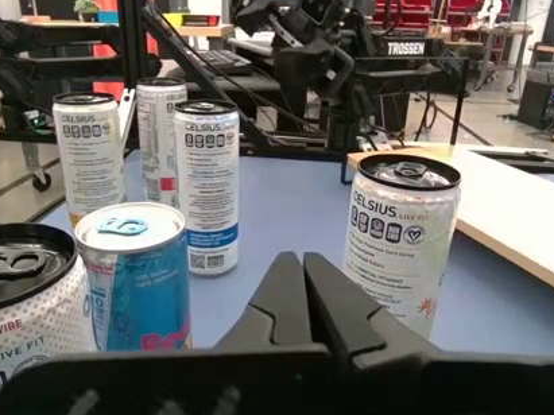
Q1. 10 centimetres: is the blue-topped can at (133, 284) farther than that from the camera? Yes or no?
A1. yes

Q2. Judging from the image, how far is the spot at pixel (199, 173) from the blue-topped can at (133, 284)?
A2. 18.4 centimetres

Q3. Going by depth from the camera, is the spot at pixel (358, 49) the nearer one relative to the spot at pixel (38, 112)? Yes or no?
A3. yes

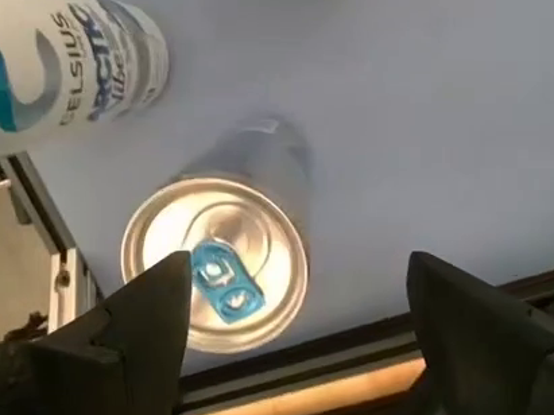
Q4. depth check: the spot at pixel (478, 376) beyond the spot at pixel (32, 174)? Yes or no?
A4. no

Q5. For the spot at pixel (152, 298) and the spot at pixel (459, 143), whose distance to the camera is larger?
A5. the spot at pixel (459, 143)

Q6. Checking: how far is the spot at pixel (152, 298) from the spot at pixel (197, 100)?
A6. 16.4 centimetres

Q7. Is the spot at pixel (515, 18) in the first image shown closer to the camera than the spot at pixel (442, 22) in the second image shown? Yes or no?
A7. no

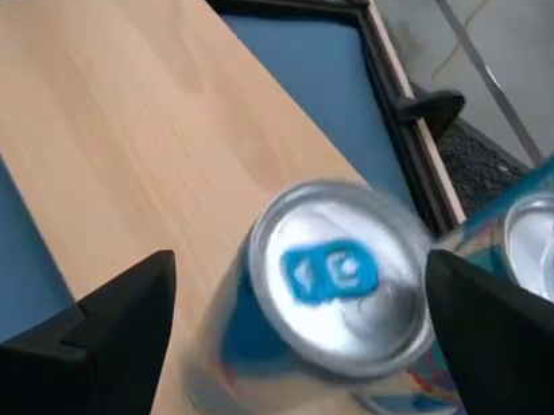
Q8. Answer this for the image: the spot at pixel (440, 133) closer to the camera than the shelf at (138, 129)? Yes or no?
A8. no

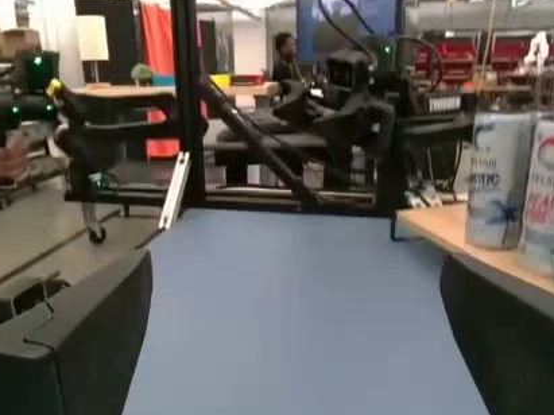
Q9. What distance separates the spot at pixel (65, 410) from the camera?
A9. 6.6 centimetres

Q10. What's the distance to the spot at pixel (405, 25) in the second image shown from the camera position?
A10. 21.3 centimetres

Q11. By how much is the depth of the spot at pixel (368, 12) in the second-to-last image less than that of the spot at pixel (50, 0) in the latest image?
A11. 332.7 centimetres

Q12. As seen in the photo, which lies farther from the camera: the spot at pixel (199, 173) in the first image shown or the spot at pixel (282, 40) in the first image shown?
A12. the spot at pixel (282, 40) in the first image shown

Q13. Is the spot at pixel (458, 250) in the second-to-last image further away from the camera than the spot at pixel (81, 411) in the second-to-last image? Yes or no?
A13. yes

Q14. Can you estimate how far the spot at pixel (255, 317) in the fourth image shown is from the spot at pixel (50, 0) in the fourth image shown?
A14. 431.8 centimetres

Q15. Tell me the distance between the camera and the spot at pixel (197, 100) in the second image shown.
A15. 22.5 centimetres

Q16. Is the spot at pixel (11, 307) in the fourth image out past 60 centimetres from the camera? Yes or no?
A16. no

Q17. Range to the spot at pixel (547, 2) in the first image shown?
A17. 411.8 centimetres

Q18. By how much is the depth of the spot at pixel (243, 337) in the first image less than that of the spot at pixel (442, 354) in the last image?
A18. 36.3 centimetres

